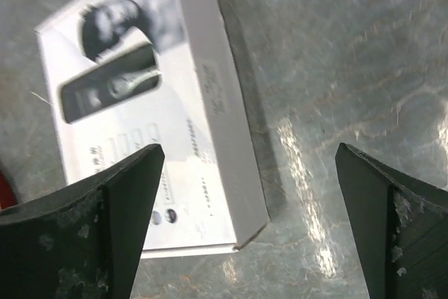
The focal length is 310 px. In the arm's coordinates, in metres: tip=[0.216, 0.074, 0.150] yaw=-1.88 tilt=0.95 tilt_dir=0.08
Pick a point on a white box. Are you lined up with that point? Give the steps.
White box: at (139, 67)
Where the gripper would land if lowered vertically: (325, 129)
Gap right in the picture ≈ -0.156 m
Gap up in the picture ≈ 0.057 m
Picture right, in the arm's axes = (cos(yaw), sin(yaw)) = (cos(-1.88), sin(-1.88)) = (-0.304, -0.953)
Picture up, in the arm's axes = (-sin(yaw), cos(yaw)) = (0.953, -0.304)
Move = gap right × picture right + gap up × picture up = -0.156 × (-0.304, -0.953) + 0.057 × (0.953, -0.304) = (0.102, 0.131) m
Goal = tip + move = (0.216, 0.074) + (0.102, 0.131) = (0.318, 0.205) m
Distance to move = √(0.102² + 0.131²) = 0.166 m
Lined up (within 0.02 m)? 0.166 ≥ 0.02, so no
